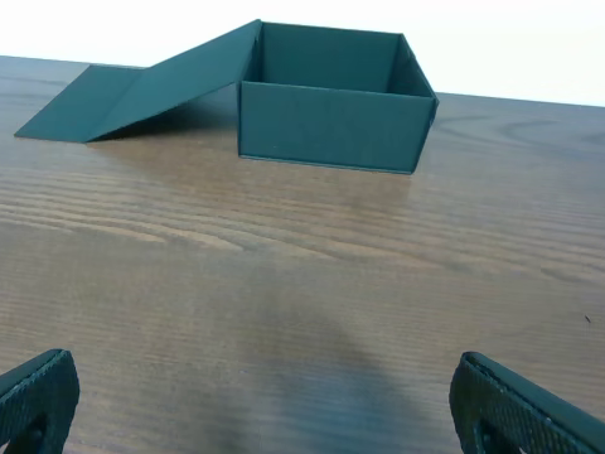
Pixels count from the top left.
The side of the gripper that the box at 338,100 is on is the right.
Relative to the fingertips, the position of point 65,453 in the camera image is lower.
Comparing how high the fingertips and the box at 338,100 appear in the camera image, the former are lower.
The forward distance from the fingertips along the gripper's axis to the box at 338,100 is 31.7 centimetres.
